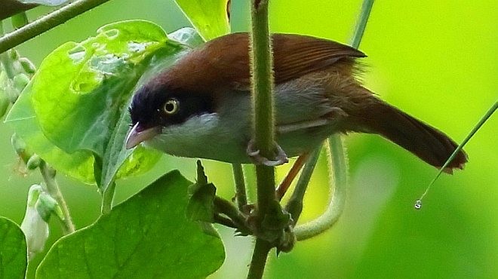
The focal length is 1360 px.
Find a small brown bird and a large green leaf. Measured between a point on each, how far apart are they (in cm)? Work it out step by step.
Small brown bird: at (301, 102), depth: about 54.5 cm
Large green leaf: at (93, 99), depth: about 50.3 cm
Difference in the image plane: about 7.8 cm
Depth difference = 54.5 - 50.3 = 4.2 cm
Straight-line distance = sqrt(difference in the image plane^2 + depth difference^2) = sqrt(7.8^2 + 4.2^2) = 8.9 cm
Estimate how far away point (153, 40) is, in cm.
51.9
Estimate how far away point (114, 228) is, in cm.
47.2
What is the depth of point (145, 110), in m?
0.511
